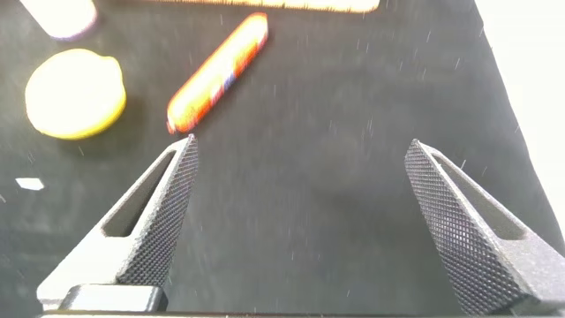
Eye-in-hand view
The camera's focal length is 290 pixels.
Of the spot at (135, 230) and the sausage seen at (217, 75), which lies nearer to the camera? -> The spot at (135, 230)
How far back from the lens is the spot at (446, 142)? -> 30 cm
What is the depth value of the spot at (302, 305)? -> 23 cm
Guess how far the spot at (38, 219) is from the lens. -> 25 cm
